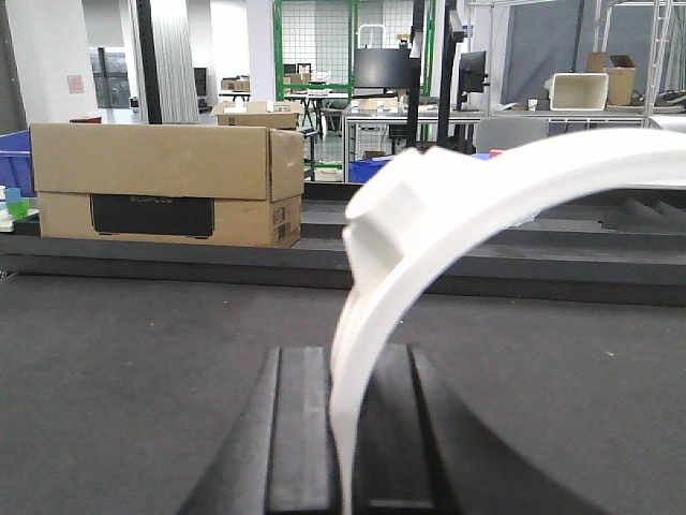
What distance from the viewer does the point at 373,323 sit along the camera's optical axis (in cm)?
8.0

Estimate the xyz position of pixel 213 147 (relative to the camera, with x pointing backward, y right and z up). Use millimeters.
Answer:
(-975, -235, 171)

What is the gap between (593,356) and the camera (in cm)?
76.9

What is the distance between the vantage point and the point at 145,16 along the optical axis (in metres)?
1.84

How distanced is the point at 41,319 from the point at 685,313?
3.530ft

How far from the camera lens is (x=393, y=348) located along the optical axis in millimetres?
107

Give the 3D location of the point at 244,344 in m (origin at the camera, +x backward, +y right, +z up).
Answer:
(-0.807, -0.148, -0.159)

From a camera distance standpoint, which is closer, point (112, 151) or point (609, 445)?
point (609, 445)

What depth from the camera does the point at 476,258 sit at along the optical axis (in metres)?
0.93

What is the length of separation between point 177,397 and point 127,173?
1.648 ft

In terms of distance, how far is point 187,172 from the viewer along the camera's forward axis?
993mm

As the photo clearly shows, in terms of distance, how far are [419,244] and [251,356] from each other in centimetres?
72.9

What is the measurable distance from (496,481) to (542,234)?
49.25 inches

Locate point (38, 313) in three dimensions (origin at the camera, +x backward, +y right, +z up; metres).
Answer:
(-0.915, -0.520, -0.125)

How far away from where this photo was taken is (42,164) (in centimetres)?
102.8

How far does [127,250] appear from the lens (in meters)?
1.02

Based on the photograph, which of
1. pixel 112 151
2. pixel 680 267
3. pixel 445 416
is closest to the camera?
pixel 445 416

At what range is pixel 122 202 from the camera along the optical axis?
40.43 inches

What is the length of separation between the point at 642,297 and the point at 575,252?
0.899ft

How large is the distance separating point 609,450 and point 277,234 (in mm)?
665

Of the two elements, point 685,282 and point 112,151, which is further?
point 112,151

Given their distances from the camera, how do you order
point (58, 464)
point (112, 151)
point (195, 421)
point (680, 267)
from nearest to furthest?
point (58, 464)
point (195, 421)
point (680, 267)
point (112, 151)

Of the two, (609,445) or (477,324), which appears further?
(477,324)
